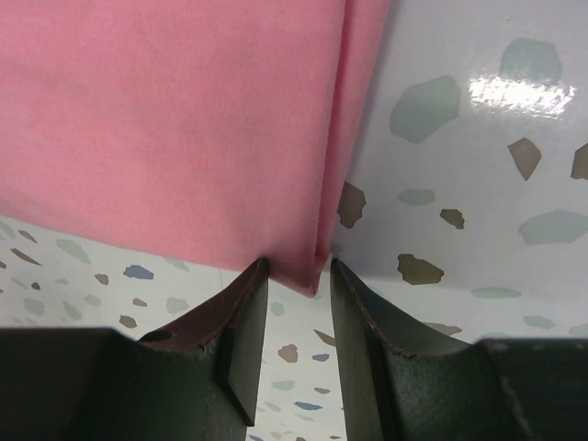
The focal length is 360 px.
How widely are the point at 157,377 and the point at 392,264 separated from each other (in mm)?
110

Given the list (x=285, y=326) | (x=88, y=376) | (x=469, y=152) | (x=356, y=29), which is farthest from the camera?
(x=285, y=326)

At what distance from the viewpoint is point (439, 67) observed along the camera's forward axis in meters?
0.092

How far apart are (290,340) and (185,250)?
0.082 metres

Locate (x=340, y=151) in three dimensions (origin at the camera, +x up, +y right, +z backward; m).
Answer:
(0.022, 0.011, -0.106)

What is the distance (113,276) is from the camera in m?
0.199

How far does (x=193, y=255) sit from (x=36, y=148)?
6.8 centimetres

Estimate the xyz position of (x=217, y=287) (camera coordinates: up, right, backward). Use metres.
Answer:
(-0.030, -0.042, -0.181)

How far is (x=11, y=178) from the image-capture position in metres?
0.138

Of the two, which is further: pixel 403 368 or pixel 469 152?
pixel 469 152

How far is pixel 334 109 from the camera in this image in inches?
3.83

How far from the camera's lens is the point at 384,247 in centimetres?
13.7

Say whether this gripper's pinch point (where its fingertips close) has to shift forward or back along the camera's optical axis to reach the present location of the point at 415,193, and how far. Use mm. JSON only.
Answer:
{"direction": "back", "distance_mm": 31}

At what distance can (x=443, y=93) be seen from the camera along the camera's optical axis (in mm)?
96

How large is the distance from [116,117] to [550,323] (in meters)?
0.175

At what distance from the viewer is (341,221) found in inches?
5.27

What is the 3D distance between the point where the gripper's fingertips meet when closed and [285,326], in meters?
0.053

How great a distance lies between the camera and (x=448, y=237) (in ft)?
0.415

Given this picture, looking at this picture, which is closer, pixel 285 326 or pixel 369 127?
pixel 369 127

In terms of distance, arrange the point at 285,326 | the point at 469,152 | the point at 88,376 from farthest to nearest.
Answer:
the point at 285,326 → the point at 469,152 → the point at 88,376

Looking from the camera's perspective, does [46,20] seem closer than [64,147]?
Yes

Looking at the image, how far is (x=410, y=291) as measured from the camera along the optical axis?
149mm

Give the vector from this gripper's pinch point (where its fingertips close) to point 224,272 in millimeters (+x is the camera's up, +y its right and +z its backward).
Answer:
(-4, -35, -22)

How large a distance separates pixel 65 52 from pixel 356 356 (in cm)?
11.3

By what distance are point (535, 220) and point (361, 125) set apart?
0.064 meters

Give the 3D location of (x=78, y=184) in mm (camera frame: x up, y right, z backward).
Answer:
(16, -83, -133)

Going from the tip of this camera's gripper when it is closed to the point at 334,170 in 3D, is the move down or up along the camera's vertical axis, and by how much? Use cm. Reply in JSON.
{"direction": "up", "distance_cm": 3.5}
